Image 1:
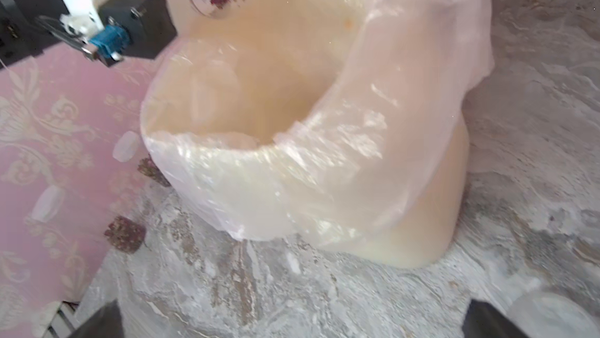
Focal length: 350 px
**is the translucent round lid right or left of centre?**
Right

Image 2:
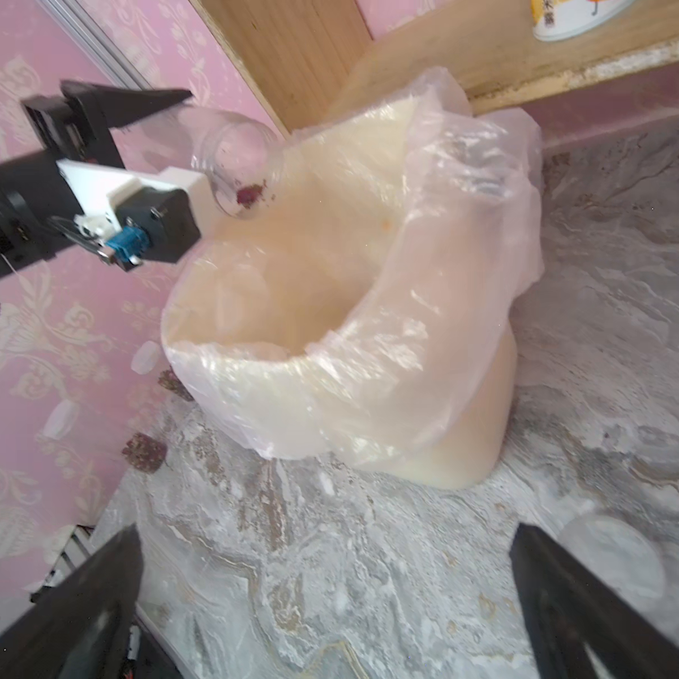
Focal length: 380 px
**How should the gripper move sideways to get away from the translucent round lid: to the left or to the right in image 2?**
Left

